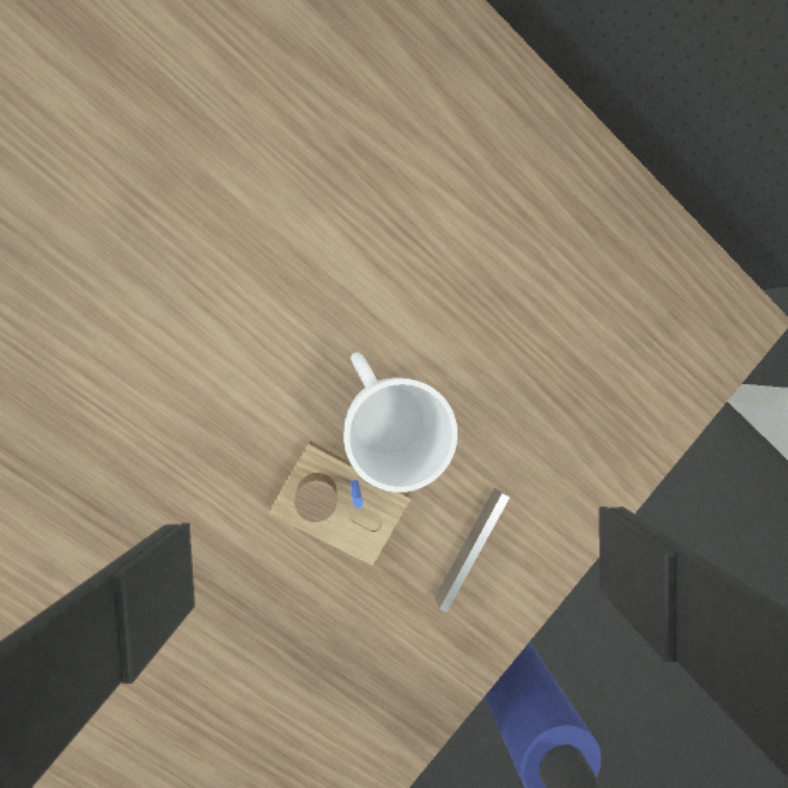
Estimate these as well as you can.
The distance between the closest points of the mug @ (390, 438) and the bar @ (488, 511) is 8.9 cm.
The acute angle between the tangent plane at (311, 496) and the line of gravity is 90°.
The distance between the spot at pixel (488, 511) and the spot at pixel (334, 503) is 15.5 cm.
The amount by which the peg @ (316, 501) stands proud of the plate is 2.7 cm.
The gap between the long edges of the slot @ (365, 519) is 1.5 cm.
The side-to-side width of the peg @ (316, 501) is 3.7 cm.
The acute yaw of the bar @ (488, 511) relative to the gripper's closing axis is 59°.
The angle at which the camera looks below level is 81°.
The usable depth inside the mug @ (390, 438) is 8.5 cm.
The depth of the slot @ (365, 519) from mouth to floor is 0.3 cm.
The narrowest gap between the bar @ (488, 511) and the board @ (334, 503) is 7.6 cm.
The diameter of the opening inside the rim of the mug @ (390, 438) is 8.1 cm.
